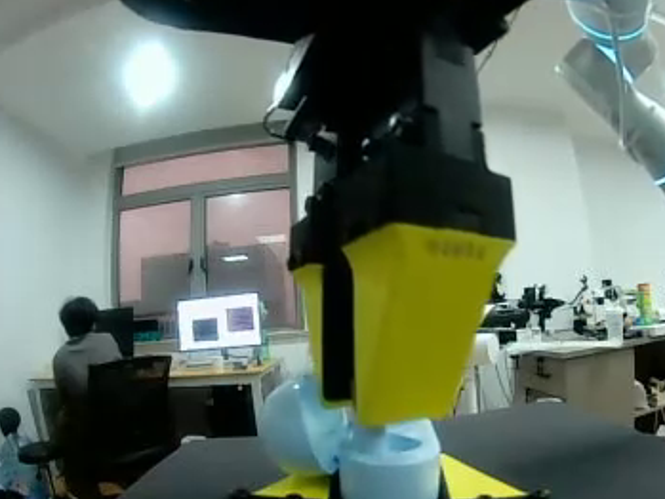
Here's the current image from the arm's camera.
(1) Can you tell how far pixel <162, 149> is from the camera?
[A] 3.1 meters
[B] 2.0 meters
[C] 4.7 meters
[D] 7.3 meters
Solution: A
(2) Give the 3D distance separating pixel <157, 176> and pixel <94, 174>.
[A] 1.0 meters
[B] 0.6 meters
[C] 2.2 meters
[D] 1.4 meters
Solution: B
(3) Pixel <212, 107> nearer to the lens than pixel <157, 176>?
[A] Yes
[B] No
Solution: A
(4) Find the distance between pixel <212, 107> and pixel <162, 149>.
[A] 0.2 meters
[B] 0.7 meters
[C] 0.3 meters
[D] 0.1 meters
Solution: B
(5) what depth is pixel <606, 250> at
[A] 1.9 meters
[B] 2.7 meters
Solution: B
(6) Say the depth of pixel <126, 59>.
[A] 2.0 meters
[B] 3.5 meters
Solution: A
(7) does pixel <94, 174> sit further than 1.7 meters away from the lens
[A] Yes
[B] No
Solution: A
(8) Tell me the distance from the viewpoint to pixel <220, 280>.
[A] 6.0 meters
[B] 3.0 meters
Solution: B
